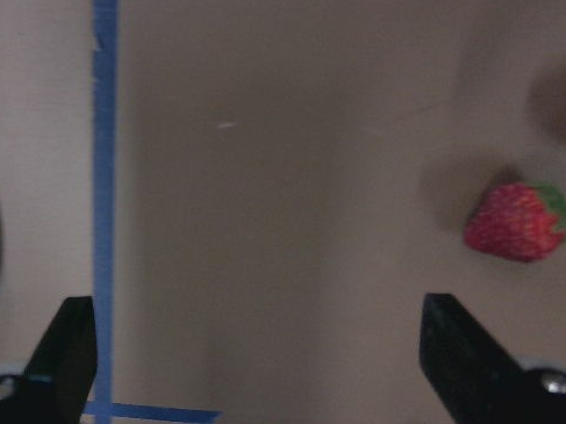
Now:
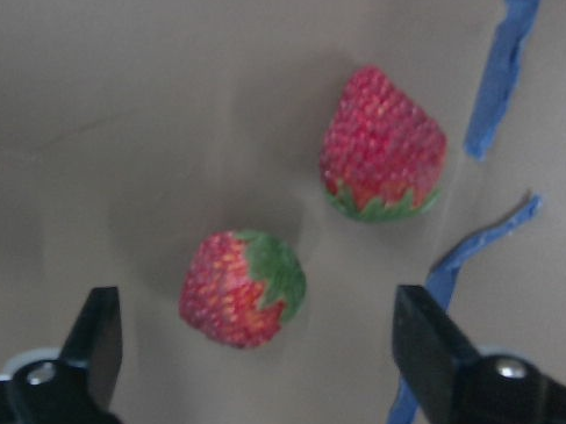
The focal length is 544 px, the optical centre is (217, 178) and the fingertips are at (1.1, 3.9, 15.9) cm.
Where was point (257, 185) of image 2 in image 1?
[533, 150]
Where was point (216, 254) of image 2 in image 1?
[515, 197]
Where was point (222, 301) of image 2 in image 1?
[524, 227]
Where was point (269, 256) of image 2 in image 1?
[558, 197]
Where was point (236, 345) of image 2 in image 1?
[524, 259]
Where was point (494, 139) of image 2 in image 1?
out of view
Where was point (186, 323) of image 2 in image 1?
[468, 246]
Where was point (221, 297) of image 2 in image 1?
[523, 225]
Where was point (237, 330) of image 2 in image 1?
[532, 248]
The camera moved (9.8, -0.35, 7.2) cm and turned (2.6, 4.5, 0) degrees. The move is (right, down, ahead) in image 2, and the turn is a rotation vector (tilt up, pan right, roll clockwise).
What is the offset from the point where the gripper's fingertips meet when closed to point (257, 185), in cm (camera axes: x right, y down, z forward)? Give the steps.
Same point in image 1: (533, 150)
Lens distortion: small
Without the rotation = (533, 150) rotated by (-2.6, -4.5, 0) degrees = (478, 175)
Disparity in x = 478 - 257 = 221 px
Pixels from centre = 478 - 217 = 261 px
Depth = (focal length * move right - pixels from centre * move ahead) / disparity = (544 * 9.8 - 261 * 7.2) / 221 = (5331.2 - 1879.2) / 221 = 3452 / 221 = 15.6 cm
Right of the camera = (x - centre x) * depth / focal length = (257 - 217) * 15.6 / 544 = 1.1 cm
Down from the camera = (y - centre y) * depth / focal length = (185 - 178) * 15.6 / 544 = 0.2 cm
Offset = (right, down, depth) - fingertips = (1.1, 0.2, 15.6) - (1.1, 3.9, 15.9) = (0.0, -3.7, -0.3) cm
Between the fingers? no
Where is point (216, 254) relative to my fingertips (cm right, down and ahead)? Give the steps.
Same point in image 1: (515, 197)
Lens distortion: small
Without the rotation = (515, 197) rotated by (-2.6, -4.5, 0) degrees = (462, 221)
Disparity in x = 462 - 216 = 246 px
Pixels from centre = 462 - 217 = 245 px
Depth = (focal length * move right - pixels from centre * move ahead) / disparity = (544 * 9.8 - 245 * 7.2) / 246 = (5331.2 - 1764) / 246 = 3567.2 / 246 = 14.5 cm
Right of the camera = (x - centre x) * depth / focal length = (216 - 217) * 14.5 / 544 = 0.0 cm
Down from the camera = (y - centre y) * depth / focal length = (254 - 178) * 14.5 / 544 = 2.0 cm
Offset = (right, down, depth) - fingertips = (0.0, 2.0, 14.5) - (1.1, 3.9, 15.9) = (-1.1, -1.9, -1.4) cm
Between the fingers? no
